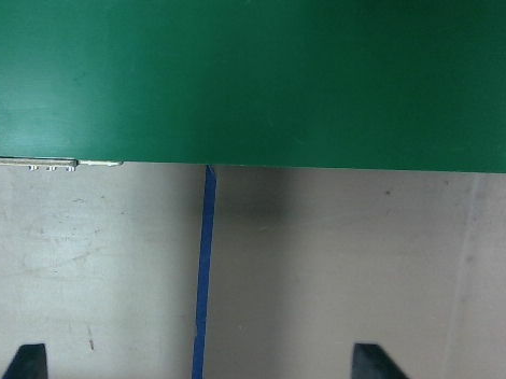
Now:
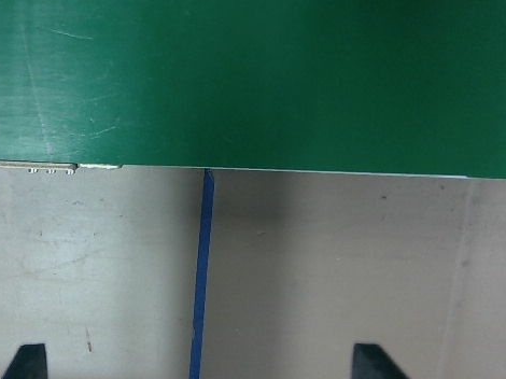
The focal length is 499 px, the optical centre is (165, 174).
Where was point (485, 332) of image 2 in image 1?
[489, 328]
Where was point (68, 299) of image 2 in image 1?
[69, 297]
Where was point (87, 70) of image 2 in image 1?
[87, 66]
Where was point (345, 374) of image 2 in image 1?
[348, 371]
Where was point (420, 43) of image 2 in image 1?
[424, 36]
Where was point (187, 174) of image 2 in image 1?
[189, 171]
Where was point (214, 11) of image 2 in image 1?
[215, 5]
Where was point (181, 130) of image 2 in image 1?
[182, 126]
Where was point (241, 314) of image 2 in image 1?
[244, 312]
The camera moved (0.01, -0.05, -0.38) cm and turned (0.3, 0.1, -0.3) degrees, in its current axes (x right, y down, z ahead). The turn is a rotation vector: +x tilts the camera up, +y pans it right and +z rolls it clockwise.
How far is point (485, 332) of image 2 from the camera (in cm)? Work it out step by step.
In image 1: (489, 328)
Lens distortion: small
Without the rotation = (489, 328) rotated by (-0.3, -0.1, 0.3) degrees = (487, 332)
Disparity in x = 487 - 485 = 2 px, too small to triangulate
Depth by eye: about 47.6 cm
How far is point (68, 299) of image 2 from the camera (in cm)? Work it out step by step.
In image 1: (69, 297)
Lens distortion: small
Without the rotation = (69, 297) rotated by (-0.3, -0.1, 0.3) degrees = (67, 299)
Disparity in x = 67 - 68 = -1 px, too small to triangulate
Depth by eye: about 46.8 cm
